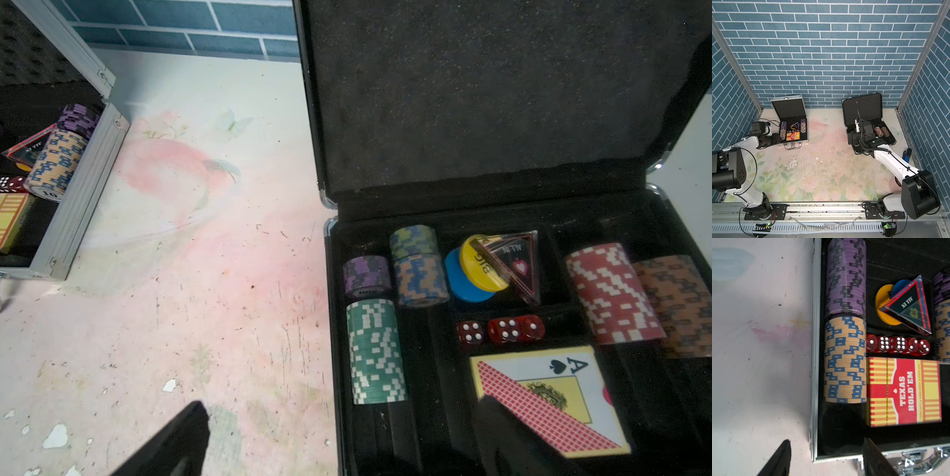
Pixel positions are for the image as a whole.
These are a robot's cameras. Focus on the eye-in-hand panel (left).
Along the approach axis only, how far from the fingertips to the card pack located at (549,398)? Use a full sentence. The approach-axis offset between the TCP and the card pack located at (549,398) is 7.0 cm.
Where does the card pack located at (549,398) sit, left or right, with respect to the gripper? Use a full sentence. Horizontally, the card pack located at (549,398) is offset from the gripper to the right.
